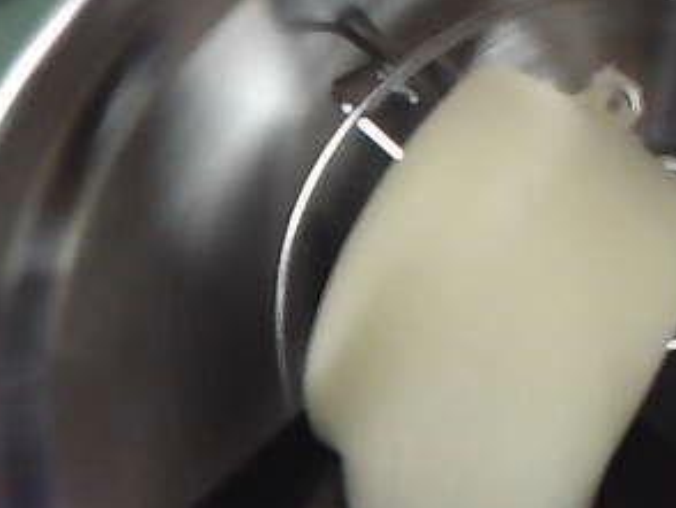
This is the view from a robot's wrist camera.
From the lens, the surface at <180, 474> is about one hundred fifty-three millimetres away.
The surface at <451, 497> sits one hundred six millimetres from the camera.
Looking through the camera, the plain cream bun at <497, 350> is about one hundred five millimetres away.
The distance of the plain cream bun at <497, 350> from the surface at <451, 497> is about fifteen millimetres.
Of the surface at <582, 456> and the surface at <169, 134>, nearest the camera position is the surface at <582, 456>.
